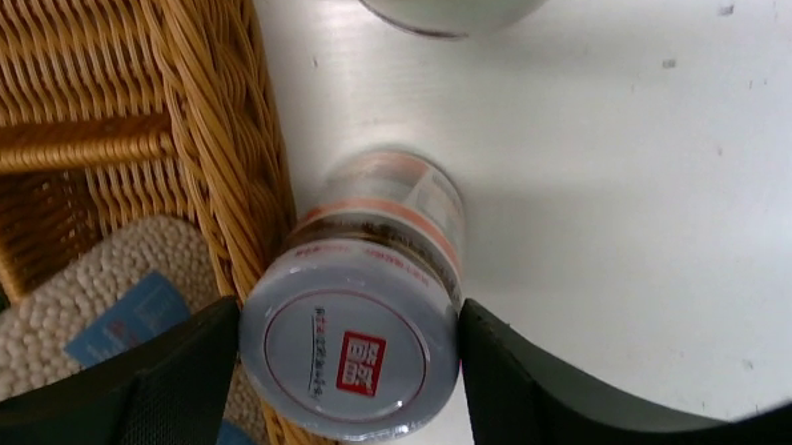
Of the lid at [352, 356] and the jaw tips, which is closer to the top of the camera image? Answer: the jaw tips
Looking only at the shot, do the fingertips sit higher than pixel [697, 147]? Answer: no
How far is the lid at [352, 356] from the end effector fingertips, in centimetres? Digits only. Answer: 1.7
